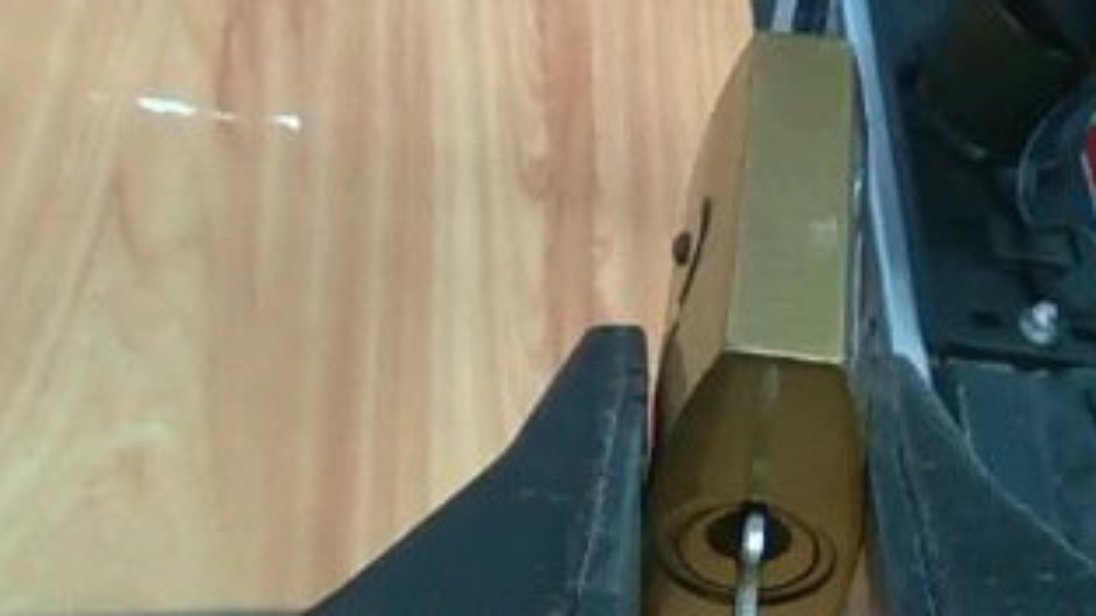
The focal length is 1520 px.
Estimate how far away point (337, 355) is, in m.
0.387
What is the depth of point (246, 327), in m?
0.382
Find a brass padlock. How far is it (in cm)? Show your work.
Location: (758, 432)
Endpoints: (656, 425), (859, 425)
Size in the image = 859 - 656 = 203 px
True size ≈ 1.5 cm
Depth = focal length × true size / size in the image = 1520 × 1.5 / 203 = 11.2 cm
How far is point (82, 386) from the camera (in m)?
0.357
